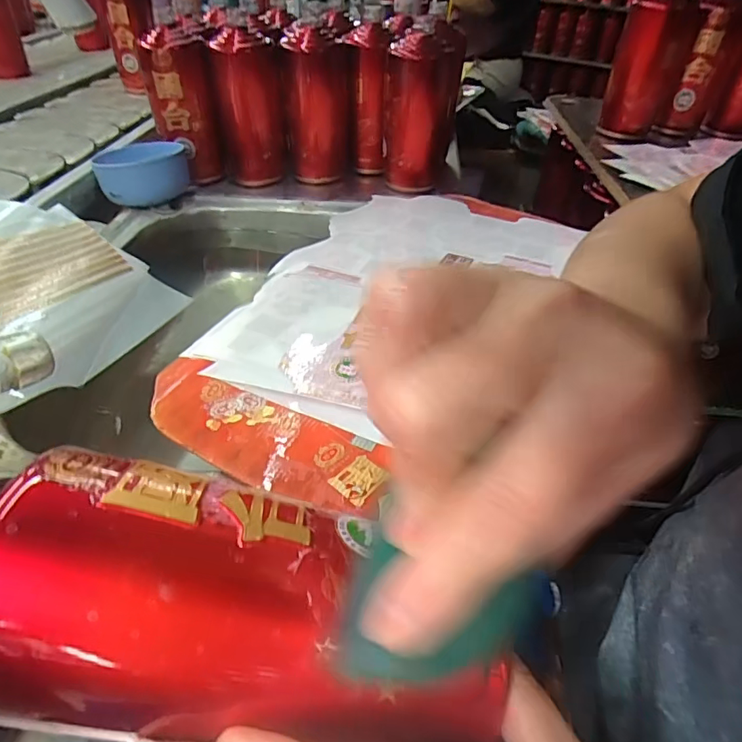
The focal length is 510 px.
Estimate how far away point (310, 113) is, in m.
0.650
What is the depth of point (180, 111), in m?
0.608
